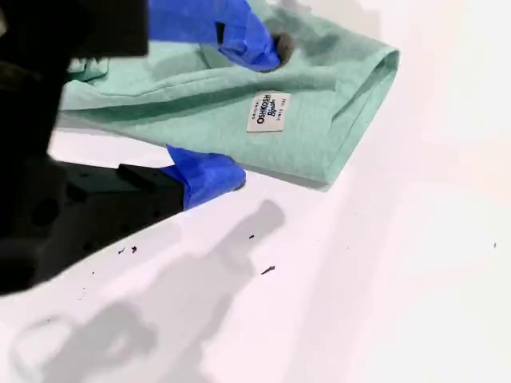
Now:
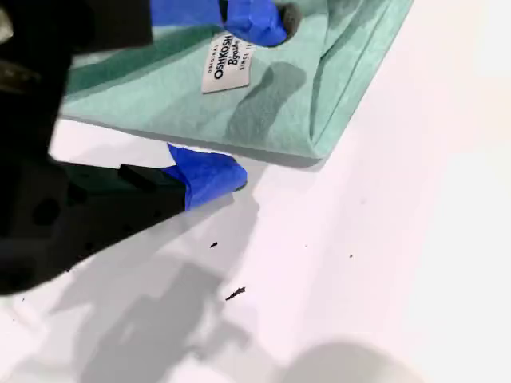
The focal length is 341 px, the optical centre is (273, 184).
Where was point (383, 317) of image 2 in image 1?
[365, 276]
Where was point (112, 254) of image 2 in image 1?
[160, 231]
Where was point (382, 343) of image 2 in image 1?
[364, 293]
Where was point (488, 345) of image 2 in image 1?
[433, 293]
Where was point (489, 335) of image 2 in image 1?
[434, 287]
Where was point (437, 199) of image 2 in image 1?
[404, 197]
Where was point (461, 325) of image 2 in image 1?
[416, 280]
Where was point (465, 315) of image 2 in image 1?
[419, 274]
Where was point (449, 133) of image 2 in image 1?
[414, 153]
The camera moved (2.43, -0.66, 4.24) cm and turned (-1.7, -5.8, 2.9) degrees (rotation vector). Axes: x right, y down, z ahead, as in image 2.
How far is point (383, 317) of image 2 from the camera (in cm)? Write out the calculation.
Match in image 1: (365, 276)
Lens distortion: too large to triangulate
Depth ~ 10.5 cm
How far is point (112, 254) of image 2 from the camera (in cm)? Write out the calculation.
Match in image 1: (160, 231)
Lens distortion: too large to triangulate
Depth ~ 13.2 cm
